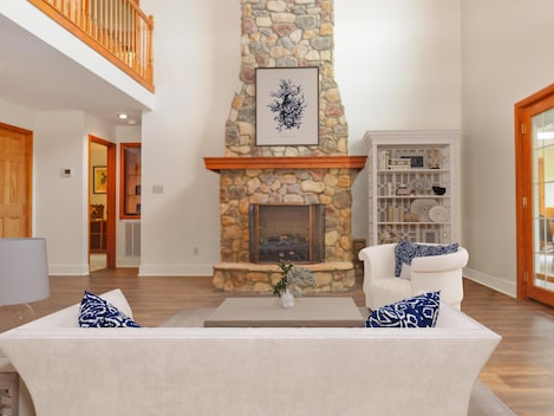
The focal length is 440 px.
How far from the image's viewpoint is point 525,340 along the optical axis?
3123 millimetres

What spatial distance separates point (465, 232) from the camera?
626cm

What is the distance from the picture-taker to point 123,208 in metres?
7.88

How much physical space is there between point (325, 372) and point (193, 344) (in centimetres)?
39

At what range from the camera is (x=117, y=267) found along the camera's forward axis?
7769mm

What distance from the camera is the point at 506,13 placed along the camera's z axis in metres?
4.96

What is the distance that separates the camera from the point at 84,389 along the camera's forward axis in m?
1.34

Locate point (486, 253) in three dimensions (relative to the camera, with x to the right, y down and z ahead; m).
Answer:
(2.76, 0.60, 5.57)

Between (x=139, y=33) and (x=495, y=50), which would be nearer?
(x=495, y=50)

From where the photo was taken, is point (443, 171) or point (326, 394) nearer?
point (326, 394)

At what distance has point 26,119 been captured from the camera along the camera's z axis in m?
6.79

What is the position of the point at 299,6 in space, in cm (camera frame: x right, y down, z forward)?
(32, -281, 608)

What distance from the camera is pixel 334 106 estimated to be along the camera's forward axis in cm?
604

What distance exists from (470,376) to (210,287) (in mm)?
4606

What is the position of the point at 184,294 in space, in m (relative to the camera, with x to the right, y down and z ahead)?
(-1.06, 1.01, 5.16)

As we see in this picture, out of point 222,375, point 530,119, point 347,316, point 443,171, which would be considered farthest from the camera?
point 443,171

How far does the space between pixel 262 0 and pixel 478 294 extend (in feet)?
15.7

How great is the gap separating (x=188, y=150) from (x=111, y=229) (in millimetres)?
2197

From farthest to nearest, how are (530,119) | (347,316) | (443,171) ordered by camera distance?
(443,171)
(530,119)
(347,316)

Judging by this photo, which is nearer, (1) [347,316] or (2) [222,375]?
(2) [222,375]

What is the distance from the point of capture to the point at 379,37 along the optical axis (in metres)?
6.59

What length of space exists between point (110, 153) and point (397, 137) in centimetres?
500

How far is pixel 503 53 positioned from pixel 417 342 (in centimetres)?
499
